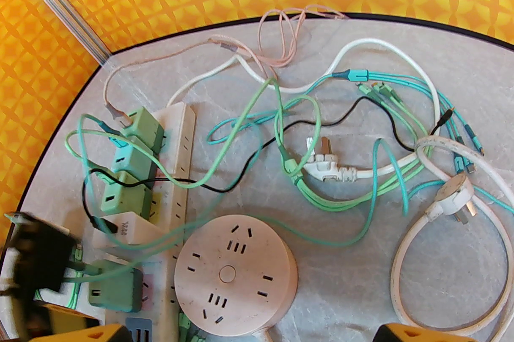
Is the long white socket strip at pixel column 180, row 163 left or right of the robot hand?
left
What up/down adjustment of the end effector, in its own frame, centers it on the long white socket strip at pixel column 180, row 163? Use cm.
down: 2.2
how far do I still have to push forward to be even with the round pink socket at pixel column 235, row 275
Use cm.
10.2
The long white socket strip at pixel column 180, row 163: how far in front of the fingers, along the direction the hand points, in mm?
221
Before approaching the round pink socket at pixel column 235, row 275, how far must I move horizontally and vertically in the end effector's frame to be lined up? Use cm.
left: 0.8; down: 6.7
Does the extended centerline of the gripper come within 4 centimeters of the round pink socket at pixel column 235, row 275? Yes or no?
no
